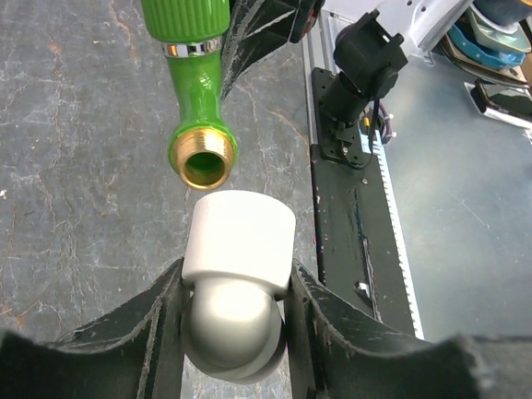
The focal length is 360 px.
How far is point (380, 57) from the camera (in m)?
0.455
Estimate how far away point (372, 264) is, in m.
0.456
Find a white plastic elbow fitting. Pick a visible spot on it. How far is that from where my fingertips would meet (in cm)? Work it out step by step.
Where the fingertips would meet: pixel (238, 267), depth ≈ 14.9 cm
White plastic elbow fitting: pixel (238, 262), depth ≈ 10.8 cm
Ahead = object depth − fingertip depth = 10.8 − 14.9 = -4.1 cm
Right of the fingertips ≈ 0.0 cm
Down from the fingertips ≈ -0.7 cm
Distance = √(ahead² + right² + down²) = √((-4.1)² + 0.0² + (-0.7)²) = 4.2 cm
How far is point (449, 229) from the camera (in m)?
0.534
